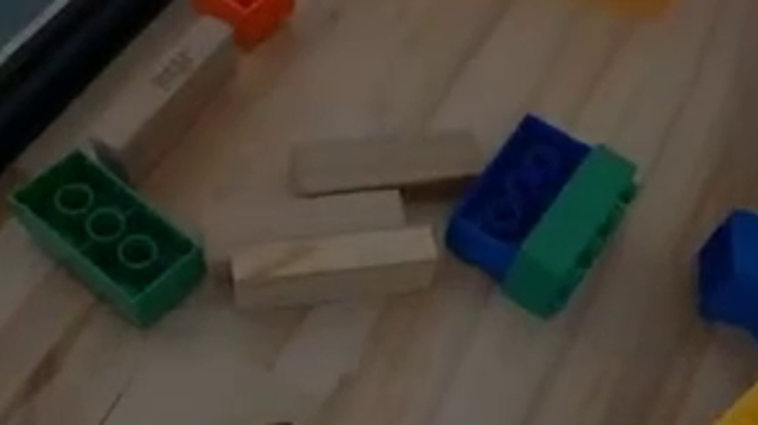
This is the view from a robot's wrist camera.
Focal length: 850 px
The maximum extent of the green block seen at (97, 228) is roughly 68 mm.
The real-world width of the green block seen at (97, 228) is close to 35 mm.
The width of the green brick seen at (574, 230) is 25 mm.
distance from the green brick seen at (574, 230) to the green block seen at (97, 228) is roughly 171 mm
